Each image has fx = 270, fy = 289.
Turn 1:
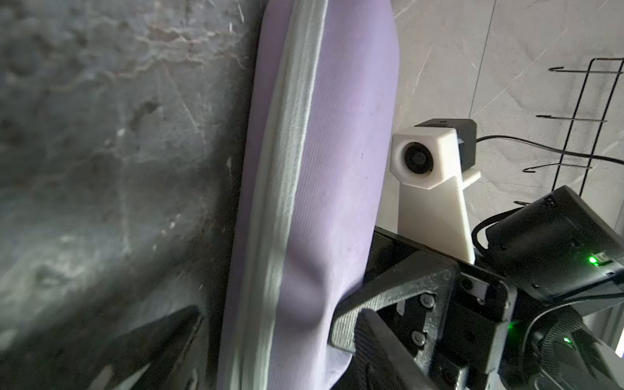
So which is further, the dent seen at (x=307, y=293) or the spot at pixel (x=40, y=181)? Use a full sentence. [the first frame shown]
Between the dent seen at (x=307, y=293) and the spot at pixel (x=40, y=181), the object deeper in the scene is the dent seen at (x=307, y=293).
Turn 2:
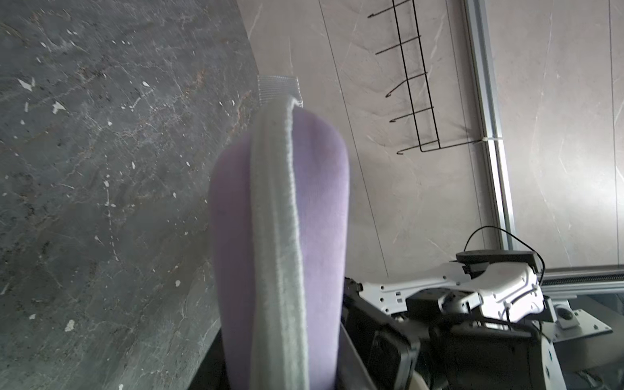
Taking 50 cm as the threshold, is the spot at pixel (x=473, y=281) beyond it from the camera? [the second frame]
no
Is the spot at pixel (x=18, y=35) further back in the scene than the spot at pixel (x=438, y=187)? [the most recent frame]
no
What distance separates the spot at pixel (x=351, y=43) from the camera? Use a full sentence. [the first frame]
Seen from the camera, the spot at pixel (x=351, y=43) lies at a depth of 8.1 cm.
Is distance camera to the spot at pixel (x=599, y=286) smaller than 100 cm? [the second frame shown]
yes
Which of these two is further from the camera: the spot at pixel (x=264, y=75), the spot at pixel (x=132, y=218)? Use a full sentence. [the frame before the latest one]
Measured from the camera, the farther of the spot at pixel (x=264, y=75) and the spot at pixel (x=132, y=218) is the spot at pixel (x=264, y=75).
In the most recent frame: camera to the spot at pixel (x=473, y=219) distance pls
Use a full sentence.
The spot at pixel (x=473, y=219) lies at roughly 74.2 cm from the camera.
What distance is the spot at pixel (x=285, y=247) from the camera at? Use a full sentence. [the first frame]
The spot at pixel (x=285, y=247) is at a depth of 8.0 cm.
